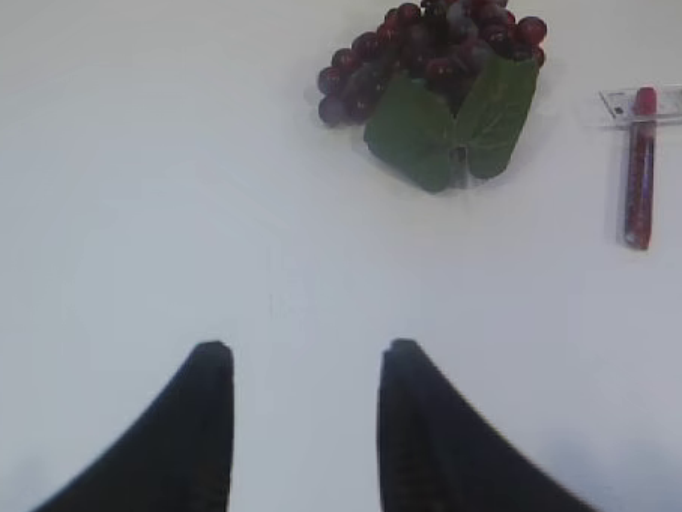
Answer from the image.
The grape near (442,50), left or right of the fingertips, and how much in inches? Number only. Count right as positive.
+4
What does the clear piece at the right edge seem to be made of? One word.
Plastic
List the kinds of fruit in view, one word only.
Grapes
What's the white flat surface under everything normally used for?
It's normally used for setting things down on.
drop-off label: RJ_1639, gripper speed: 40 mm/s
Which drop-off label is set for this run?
It's RJ_1639
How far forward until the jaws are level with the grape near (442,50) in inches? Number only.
15
